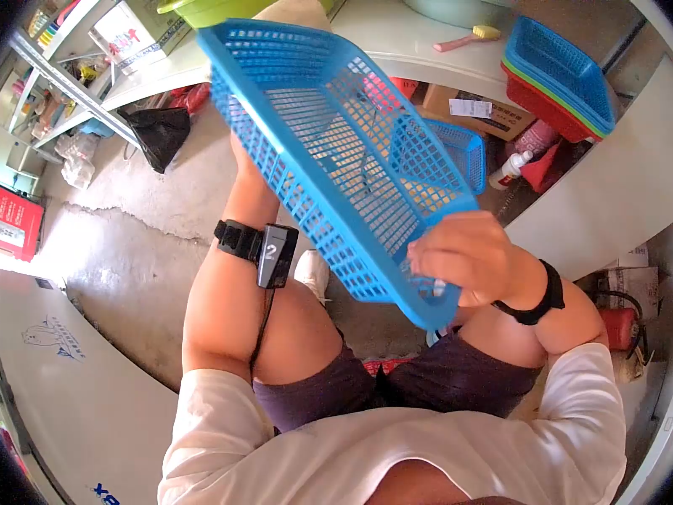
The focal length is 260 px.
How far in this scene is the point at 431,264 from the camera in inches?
6.42

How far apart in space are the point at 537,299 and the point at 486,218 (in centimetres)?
11.8

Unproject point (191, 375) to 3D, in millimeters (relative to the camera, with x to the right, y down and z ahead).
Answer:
(-167, 140, 237)

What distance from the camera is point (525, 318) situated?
8.84 inches

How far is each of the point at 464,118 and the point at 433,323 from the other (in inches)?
30.70

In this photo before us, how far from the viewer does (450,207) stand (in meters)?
0.279

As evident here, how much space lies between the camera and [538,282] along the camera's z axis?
204mm

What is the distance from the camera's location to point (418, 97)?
0.650 m

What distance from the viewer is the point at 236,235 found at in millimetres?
266

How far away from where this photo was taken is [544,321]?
256mm

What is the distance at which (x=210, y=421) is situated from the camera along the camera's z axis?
0.623ft

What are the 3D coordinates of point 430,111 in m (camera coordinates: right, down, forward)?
(0.283, -0.430, 0.667)

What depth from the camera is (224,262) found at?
0.265 meters

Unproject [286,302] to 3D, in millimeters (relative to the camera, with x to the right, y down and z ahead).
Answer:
(-65, 65, 330)
